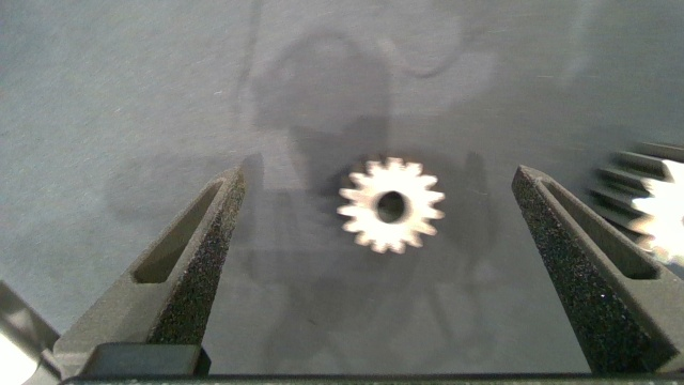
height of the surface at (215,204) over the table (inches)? Approximately 2.6 inches
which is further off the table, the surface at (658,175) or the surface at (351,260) The surface at (658,175)
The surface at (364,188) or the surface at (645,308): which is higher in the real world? The surface at (645,308)
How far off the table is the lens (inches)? Approximately 6.4 inches
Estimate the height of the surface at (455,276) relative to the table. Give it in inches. Approximately 0.0 inches
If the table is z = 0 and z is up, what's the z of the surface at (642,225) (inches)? Approximately 1.0 inches
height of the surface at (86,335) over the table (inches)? Approximately 4.2 inches
